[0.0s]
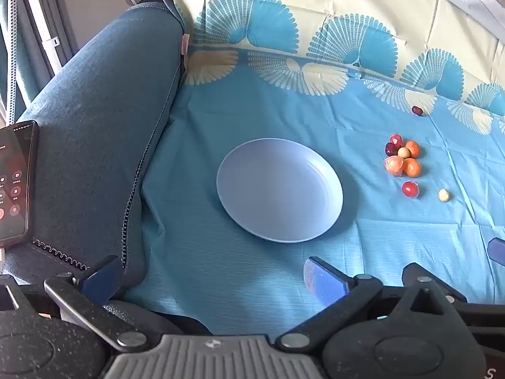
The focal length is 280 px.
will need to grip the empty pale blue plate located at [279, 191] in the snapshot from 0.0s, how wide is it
Around 202 mm.
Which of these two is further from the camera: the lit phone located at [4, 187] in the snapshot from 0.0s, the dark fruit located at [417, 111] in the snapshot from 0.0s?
The dark fruit.
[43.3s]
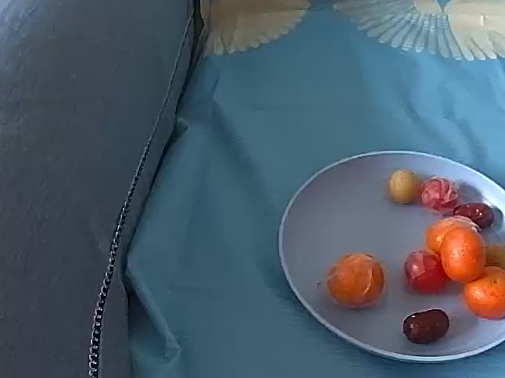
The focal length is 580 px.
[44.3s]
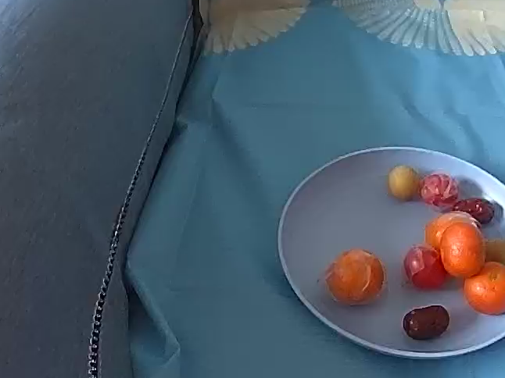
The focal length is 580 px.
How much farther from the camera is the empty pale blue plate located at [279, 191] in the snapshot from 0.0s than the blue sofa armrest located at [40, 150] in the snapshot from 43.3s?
102 mm.
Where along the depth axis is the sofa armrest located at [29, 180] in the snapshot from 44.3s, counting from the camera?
Around 321 mm.
